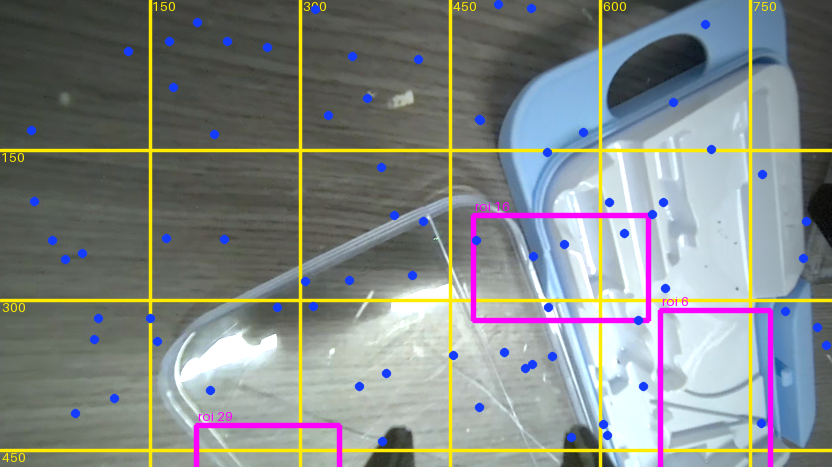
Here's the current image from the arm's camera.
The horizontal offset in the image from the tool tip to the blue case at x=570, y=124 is 1 inch right.
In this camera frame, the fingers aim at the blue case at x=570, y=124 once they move up.
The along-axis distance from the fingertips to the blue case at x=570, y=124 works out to 2 inches.
